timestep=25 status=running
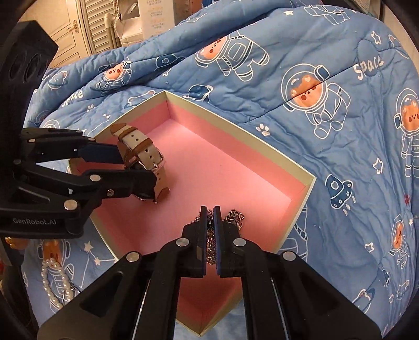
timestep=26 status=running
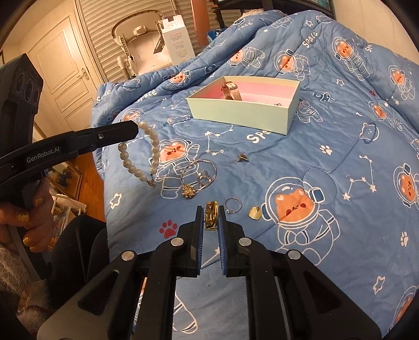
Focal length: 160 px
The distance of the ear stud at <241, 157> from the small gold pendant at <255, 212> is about 85 millimetres.
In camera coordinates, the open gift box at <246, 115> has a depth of 254 millimetres.
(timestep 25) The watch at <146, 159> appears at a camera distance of 124 millimetres.
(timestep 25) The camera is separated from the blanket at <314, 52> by 130 millimetres.
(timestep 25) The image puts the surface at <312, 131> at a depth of 178 millimetres.
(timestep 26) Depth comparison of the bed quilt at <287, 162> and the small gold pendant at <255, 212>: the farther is the bed quilt.
